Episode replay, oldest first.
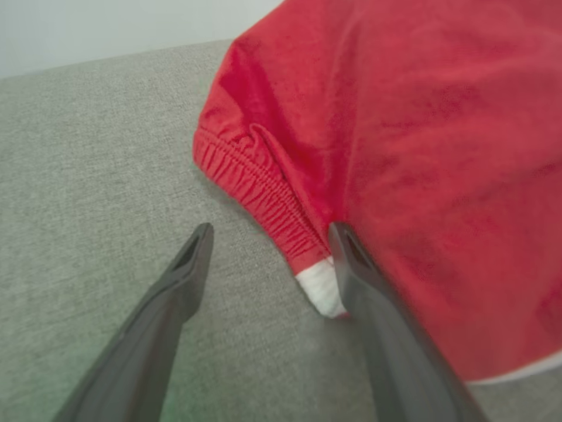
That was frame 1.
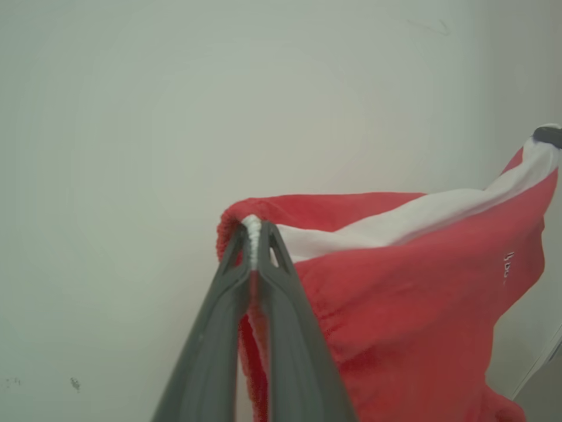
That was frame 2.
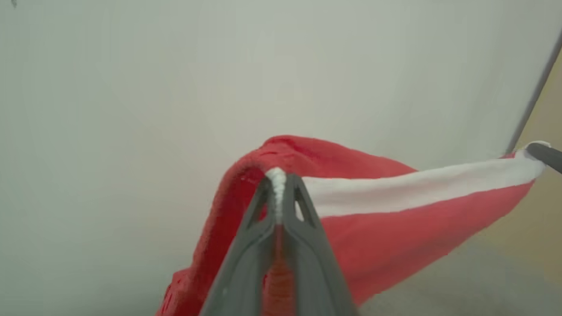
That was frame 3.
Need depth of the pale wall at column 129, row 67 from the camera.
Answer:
286 millimeters.
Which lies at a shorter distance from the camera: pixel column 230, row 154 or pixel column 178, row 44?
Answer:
Pixel column 178, row 44.
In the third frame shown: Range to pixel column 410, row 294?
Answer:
393 millimeters.
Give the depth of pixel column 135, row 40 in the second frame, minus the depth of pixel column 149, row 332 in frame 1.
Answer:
122 millimeters.
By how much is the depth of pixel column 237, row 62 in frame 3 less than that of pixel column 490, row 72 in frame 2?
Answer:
115 millimeters.
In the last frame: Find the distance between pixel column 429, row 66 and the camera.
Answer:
594 millimeters.
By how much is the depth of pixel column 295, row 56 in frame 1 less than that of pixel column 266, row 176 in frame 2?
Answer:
135 millimeters.
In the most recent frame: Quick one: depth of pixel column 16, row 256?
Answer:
272 millimeters.
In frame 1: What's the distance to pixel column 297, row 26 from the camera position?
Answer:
114 millimeters.
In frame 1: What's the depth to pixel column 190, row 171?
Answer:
133 millimeters.
